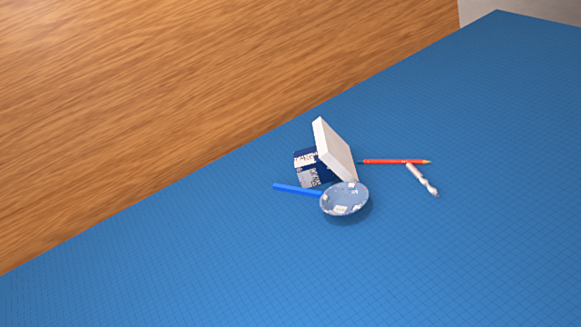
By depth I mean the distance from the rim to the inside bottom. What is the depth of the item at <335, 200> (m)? 0.017
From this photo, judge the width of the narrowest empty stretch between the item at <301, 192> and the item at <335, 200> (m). 0.019
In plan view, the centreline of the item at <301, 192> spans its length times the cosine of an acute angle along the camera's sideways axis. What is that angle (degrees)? 33
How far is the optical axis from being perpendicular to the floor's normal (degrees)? 34
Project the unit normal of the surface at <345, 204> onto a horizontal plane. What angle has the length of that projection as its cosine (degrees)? 90
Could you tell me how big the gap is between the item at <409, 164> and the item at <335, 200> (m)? 0.090
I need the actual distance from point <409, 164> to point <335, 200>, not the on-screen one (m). 0.148
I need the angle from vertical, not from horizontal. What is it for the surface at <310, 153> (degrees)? 90
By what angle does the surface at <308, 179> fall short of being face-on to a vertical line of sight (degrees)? 90
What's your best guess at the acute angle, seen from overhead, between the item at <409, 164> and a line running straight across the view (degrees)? 73
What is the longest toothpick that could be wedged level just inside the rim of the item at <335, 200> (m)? 0.078
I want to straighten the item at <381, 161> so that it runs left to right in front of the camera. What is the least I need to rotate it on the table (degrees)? 22
